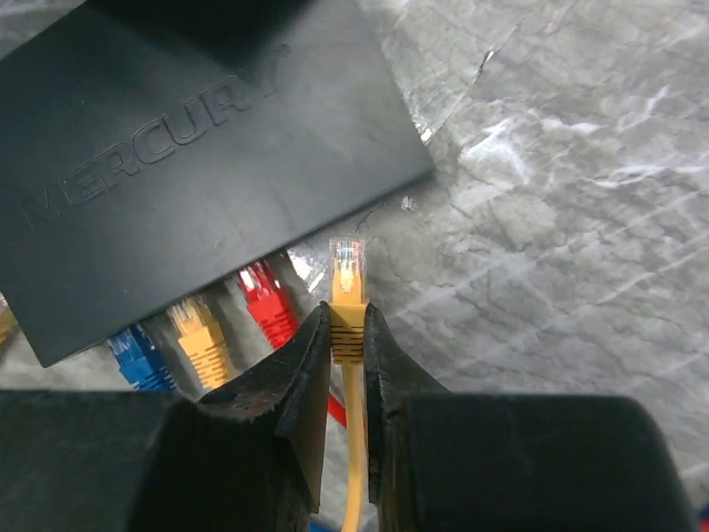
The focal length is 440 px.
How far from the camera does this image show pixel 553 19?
0.14 meters

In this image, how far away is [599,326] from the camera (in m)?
0.16

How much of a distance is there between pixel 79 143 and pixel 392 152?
0.352ft

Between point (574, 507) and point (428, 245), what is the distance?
134mm

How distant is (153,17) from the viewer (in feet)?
0.46

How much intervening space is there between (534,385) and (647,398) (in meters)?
0.04

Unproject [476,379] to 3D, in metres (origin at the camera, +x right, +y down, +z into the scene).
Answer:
(0.043, 0.044, 0.165)

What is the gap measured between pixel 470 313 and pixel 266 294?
75mm

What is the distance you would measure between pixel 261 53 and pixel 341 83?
2.7 cm

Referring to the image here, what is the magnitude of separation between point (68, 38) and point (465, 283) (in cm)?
15.8

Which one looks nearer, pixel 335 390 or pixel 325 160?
pixel 325 160

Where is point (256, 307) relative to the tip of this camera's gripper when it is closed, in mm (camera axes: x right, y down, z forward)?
(-33, -3, 9)

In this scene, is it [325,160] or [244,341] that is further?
[244,341]

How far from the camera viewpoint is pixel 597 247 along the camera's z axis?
153mm

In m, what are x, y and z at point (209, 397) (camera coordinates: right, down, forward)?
(-0.026, 0.023, 0.075)

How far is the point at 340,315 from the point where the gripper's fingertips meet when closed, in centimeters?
0.8

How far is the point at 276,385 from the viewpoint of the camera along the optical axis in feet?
0.27

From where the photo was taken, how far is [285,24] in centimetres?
13.7

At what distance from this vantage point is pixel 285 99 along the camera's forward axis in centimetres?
14.0

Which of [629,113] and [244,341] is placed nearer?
[629,113]

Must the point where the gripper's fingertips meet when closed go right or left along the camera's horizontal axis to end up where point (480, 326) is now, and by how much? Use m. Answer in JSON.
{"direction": "right", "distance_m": 0.049}

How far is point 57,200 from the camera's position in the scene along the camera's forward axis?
152 mm

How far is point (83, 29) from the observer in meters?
0.14

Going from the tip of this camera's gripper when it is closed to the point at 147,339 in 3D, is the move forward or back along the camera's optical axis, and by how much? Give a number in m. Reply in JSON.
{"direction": "forward", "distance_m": 0.023}

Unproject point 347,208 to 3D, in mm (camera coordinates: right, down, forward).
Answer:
(-5, -18, 146)
